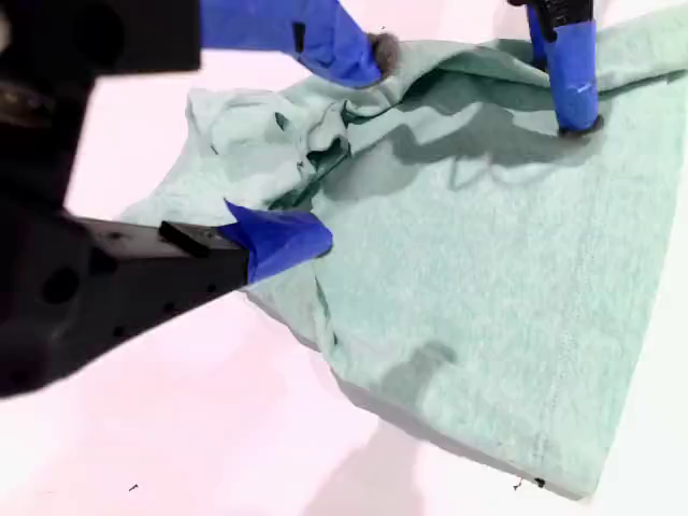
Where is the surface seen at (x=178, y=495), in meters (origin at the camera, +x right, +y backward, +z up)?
(-0.075, -0.189, -0.108)

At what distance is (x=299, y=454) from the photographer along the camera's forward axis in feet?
0.573

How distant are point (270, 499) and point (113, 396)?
107 mm

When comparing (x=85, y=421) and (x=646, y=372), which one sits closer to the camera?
(x=646, y=372)

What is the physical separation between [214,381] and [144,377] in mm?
44

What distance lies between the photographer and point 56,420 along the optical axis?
239 millimetres

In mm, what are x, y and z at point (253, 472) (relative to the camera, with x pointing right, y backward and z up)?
(-44, -180, -94)

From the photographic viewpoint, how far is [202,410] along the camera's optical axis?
0.662 ft

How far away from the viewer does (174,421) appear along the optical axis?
20.6cm

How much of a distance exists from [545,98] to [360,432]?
0.534ft

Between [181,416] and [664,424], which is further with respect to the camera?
[181,416]

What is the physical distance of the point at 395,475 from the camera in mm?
157

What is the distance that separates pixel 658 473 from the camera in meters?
0.128

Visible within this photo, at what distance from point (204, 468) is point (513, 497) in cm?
12.0

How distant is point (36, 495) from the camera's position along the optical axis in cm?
22.4

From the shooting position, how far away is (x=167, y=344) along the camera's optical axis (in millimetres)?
230

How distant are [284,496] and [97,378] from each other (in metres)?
0.130

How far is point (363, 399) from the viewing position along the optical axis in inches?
6.83

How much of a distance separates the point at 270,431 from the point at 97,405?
10.5 centimetres

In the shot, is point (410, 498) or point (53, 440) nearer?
point (410, 498)

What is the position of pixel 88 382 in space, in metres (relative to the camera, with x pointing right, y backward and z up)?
(-0.142, -0.242, -0.075)
